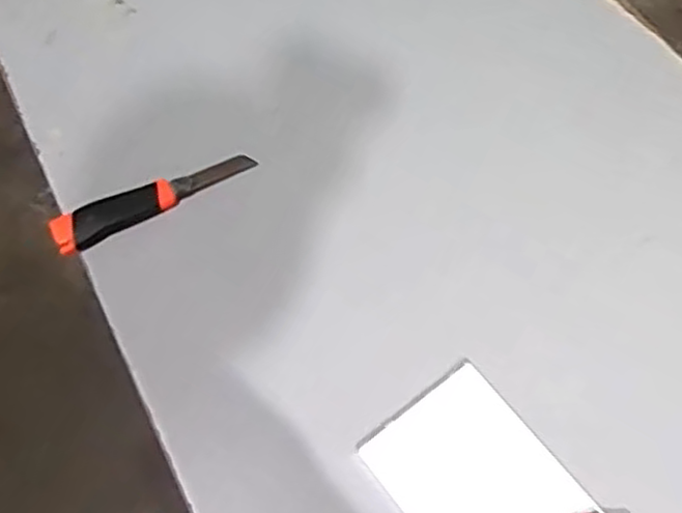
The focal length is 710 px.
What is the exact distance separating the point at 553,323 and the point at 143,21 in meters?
0.586

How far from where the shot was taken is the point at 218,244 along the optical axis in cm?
73.4

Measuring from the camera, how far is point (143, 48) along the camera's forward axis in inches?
33.04

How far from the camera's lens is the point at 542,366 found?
0.723 meters

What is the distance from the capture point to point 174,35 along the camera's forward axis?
0.836 metres

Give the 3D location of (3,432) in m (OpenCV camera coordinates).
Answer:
(-0.788, 0.411, 1.666)

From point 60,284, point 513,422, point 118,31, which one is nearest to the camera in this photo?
point 513,422

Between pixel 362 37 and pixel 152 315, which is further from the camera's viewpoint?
pixel 362 37

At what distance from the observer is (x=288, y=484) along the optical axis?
643 millimetres

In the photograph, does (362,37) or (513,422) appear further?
(362,37)

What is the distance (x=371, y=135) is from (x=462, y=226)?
0.136m

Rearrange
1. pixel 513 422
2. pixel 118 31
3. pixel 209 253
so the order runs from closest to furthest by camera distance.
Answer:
pixel 513 422
pixel 209 253
pixel 118 31

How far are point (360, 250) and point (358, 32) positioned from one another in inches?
9.99

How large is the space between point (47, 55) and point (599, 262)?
664 millimetres

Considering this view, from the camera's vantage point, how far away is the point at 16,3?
0.853 metres

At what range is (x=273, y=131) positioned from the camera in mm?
772

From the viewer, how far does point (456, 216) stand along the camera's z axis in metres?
0.746

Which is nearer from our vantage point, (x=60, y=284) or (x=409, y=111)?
(x=409, y=111)

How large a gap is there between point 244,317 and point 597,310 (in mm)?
359

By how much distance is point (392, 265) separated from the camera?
739mm

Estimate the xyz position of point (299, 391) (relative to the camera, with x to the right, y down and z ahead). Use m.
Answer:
(-0.041, 0.131, 0.695)

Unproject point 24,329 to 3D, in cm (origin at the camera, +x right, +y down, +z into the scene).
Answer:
(-74.0, 16.9, 166.7)

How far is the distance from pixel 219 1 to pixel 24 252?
1.029 m
